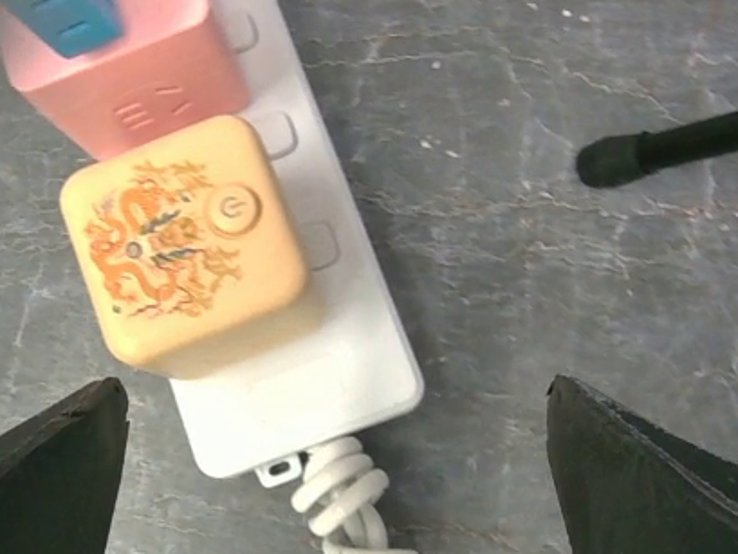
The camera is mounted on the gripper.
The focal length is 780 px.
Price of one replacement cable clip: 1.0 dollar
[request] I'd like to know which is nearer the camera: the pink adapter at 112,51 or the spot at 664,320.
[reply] pink adapter
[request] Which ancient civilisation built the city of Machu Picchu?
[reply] The Inca
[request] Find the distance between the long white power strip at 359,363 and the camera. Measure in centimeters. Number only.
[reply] 25.2
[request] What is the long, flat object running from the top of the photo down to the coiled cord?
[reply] A power strip
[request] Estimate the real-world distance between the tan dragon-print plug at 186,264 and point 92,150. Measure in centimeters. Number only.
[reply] 8.2
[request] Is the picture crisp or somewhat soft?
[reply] The picture is somewhat soft, with fine details a little blurred.
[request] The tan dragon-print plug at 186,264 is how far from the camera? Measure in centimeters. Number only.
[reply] 19.9
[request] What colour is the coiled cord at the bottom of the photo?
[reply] The coiled cord is white.
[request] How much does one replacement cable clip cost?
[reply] One replacement cable clip costs 1.0 dollar.
